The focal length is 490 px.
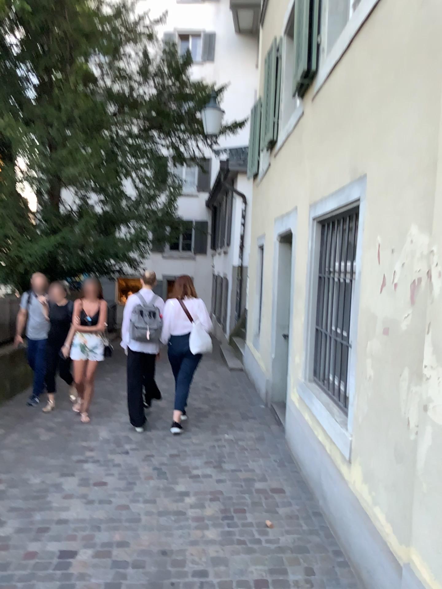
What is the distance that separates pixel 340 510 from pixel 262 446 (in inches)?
65.1

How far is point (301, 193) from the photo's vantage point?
4.43 m

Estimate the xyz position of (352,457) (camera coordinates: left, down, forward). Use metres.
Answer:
(-0.74, 0.95, 2.72)

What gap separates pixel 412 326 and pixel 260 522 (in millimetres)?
1722

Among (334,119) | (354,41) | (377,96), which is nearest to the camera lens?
(377,96)

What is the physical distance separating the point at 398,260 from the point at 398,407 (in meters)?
0.65

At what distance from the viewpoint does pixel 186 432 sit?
4.81 metres

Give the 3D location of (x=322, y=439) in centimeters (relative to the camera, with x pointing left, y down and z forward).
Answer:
(-70, 104, 334)

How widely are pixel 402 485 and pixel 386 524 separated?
0.91 ft

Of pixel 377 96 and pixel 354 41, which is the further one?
pixel 354 41

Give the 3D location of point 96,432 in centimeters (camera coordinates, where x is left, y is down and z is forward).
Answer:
(122, 142, 480)

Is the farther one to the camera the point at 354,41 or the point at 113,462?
the point at 113,462

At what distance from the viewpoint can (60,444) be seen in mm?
4441

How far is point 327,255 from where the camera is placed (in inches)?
148

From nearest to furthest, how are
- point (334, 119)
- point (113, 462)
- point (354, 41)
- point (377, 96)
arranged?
point (377, 96) → point (354, 41) → point (334, 119) → point (113, 462)

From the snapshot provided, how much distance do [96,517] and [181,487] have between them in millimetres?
673

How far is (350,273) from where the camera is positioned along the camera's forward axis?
321cm

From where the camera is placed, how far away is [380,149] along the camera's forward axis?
2.48 m

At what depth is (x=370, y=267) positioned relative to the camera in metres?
2.57

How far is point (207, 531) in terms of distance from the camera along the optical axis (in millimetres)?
2908

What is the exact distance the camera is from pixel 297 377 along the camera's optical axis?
436 cm

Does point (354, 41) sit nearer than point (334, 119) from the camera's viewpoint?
Yes

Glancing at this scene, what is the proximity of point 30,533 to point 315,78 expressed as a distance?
3671mm
